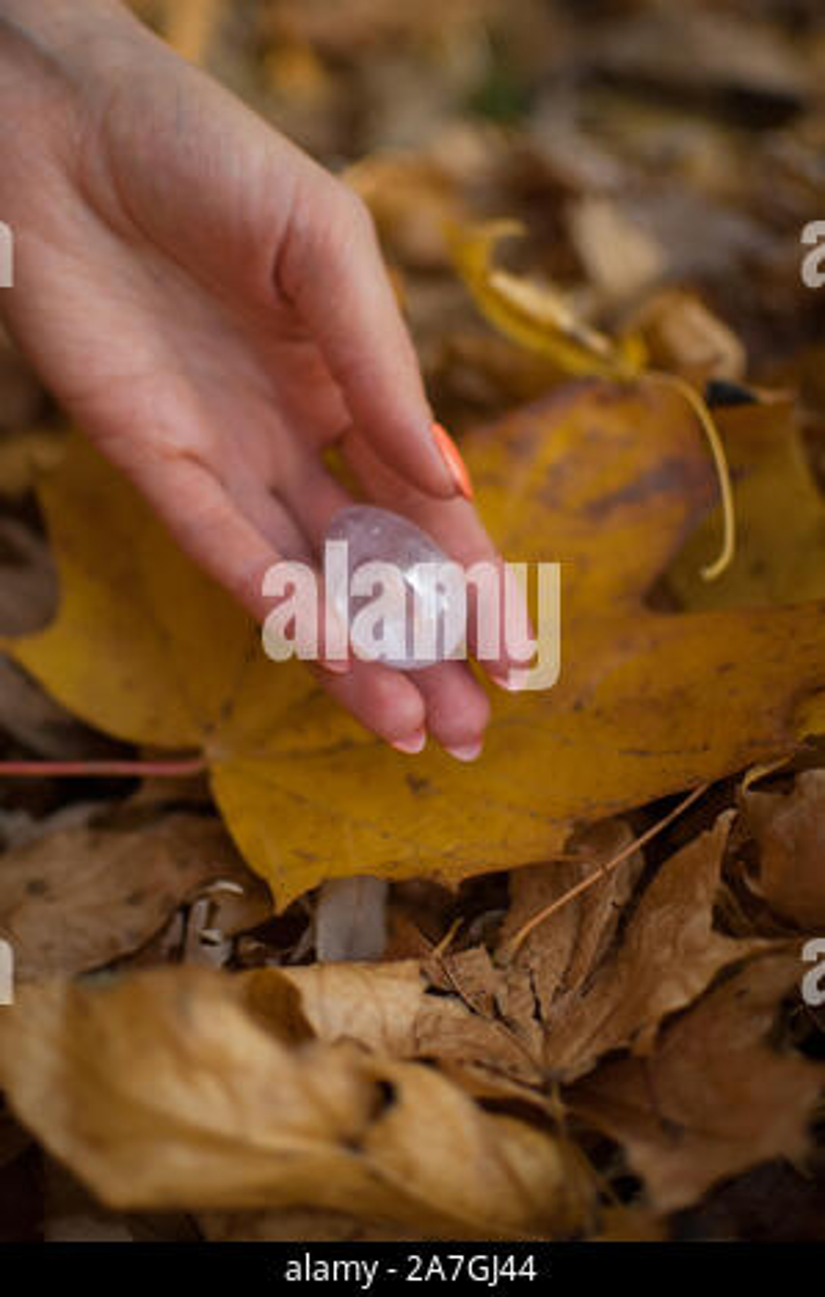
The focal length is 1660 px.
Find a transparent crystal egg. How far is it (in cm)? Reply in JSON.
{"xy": [395, 589], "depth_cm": 31.8}
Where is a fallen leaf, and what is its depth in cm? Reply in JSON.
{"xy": [630, 969], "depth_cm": 28.0}
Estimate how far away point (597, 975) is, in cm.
28.7
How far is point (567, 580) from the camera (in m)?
0.342
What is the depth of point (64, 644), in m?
0.350
